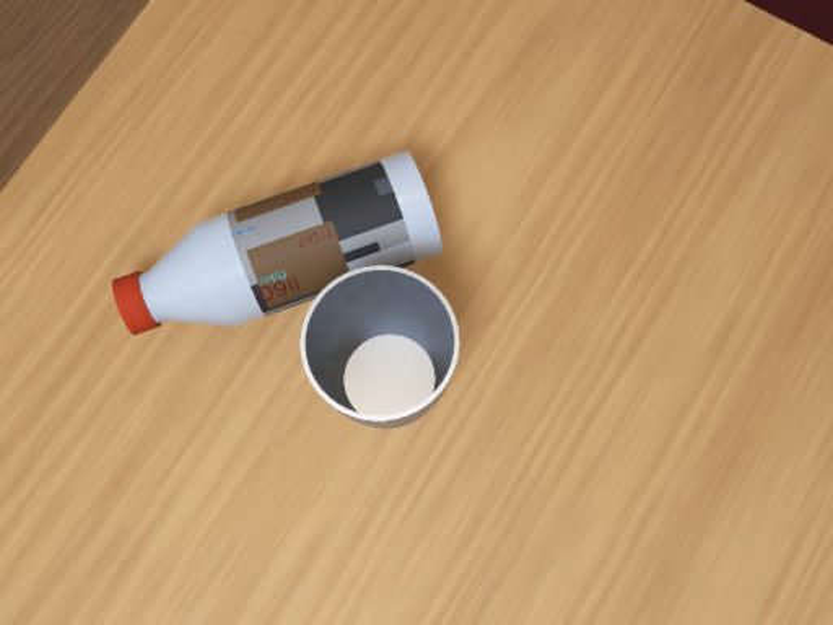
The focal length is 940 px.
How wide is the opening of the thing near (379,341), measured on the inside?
6.4 centimetres.
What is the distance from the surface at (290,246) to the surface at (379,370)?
8.3 centimetres.
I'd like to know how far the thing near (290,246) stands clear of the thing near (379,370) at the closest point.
1.8 centimetres.
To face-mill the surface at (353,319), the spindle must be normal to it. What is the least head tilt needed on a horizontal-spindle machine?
7°.
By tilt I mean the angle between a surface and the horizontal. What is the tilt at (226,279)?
28°.
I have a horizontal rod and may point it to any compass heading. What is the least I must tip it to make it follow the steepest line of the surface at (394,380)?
0°.
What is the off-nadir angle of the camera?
15°.
